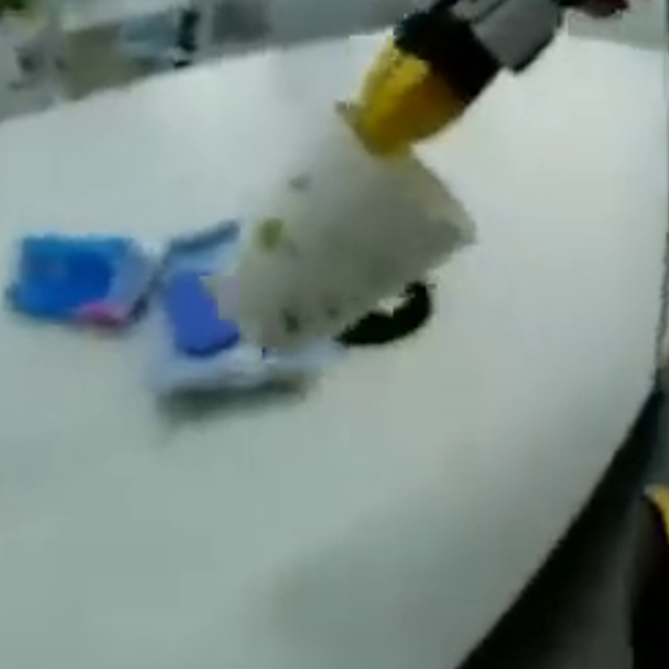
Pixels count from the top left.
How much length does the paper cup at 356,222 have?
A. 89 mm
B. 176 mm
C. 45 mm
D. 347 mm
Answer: A
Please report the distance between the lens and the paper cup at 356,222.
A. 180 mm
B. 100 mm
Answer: A
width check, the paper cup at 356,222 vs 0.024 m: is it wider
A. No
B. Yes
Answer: B
